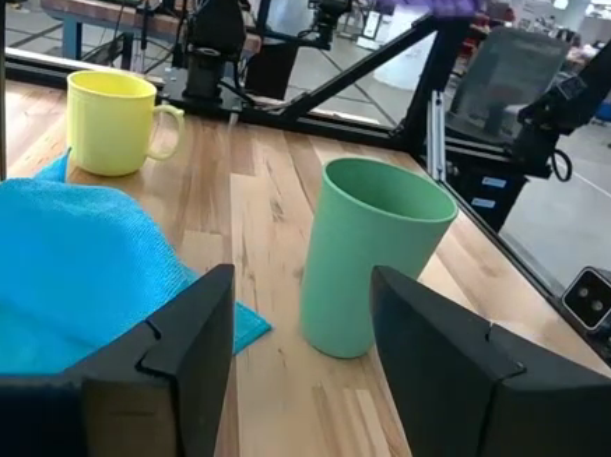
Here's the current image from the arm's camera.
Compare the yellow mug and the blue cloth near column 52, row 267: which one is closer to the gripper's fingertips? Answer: blue cloth
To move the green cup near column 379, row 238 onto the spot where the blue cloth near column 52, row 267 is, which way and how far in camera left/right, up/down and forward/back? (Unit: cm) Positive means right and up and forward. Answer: -19.8, -2.1, +3.3
